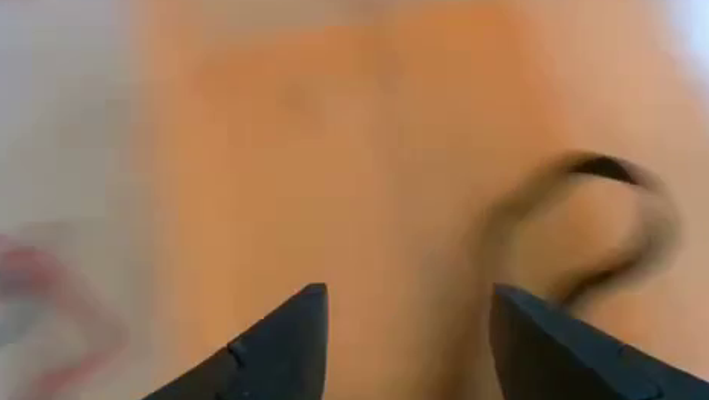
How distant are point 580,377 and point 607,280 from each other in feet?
0.525

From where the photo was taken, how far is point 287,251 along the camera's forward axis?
8.59 inches

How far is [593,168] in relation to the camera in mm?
229

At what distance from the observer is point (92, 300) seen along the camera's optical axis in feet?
0.705

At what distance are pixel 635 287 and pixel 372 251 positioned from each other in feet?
0.374

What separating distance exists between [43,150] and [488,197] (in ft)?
0.690

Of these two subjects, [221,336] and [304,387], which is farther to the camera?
[221,336]

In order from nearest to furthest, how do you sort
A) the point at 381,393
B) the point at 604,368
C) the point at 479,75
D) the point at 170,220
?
the point at 604,368, the point at 381,393, the point at 170,220, the point at 479,75

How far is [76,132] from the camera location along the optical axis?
0.802 ft

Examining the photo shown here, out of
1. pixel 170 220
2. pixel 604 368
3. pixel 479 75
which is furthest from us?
pixel 479 75

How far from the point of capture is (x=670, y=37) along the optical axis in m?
0.254

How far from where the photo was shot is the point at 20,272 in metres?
0.220

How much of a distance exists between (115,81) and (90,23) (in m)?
0.040

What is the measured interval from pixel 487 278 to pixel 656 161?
0.102 meters

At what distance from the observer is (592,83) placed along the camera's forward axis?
24.5 centimetres

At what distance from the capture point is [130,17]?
268mm

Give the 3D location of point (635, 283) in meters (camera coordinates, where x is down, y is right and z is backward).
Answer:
(0.036, 0.121, -0.209)

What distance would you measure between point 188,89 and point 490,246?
16.3 centimetres

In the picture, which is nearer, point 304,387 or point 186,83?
point 304,387

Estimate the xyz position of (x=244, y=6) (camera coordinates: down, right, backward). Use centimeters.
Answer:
(-10.1, -5.7, -26.8)

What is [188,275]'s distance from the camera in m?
0.217

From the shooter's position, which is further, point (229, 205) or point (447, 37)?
point (447, 37)

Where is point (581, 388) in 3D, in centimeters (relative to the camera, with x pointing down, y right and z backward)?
(2.7, 3.3, -6.9)
